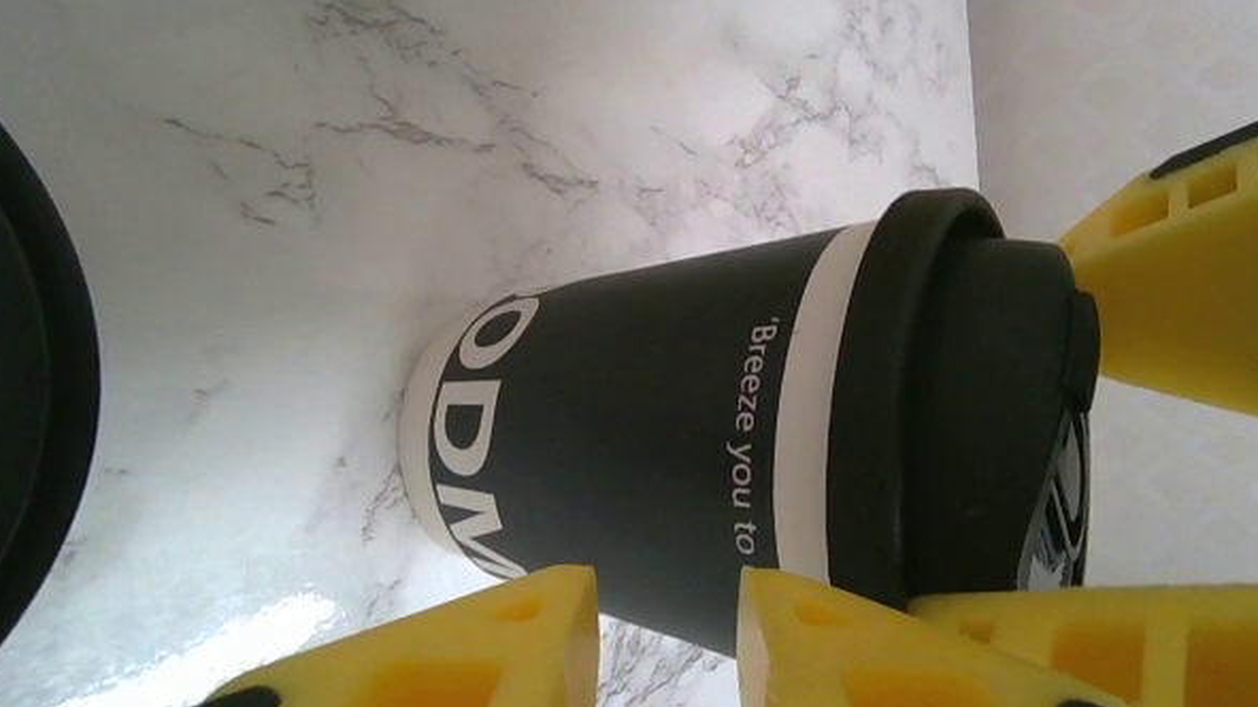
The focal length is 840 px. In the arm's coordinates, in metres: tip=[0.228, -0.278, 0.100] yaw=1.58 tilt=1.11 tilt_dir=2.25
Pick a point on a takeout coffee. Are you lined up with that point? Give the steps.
Takeout coffee: at (669, 441)
Spot straight below the gripper: (234, 535)
Error right in the image ≈ 0.023 m
Error up in the image ≈ 0.018 m
Image right, in the arm's axes = (cos(yaw), sin(yaw)) = (cos(1.58), sin(1.58)) = (-0.009, 1.000)
Image up, in the arm's axes = (-sin(yaw), cos(yaw)) = (-1.000, -0.009)
Move = error right * image right + error up * image up = 0.023 * (-0.009, 1.000) + 0.018 * (-1.000, -0.009) = (-0.018, 0.023) m
Target = tip + move = (0.228, -0.278) + (-0.018, 0.023) = (0.210, -0.255) m
Distance to move = sqrt((-0.018)^2 + 0.023^2) = 0.029 m
Lined up (within 0.02 m)? 0.029 >= 0.02, so no
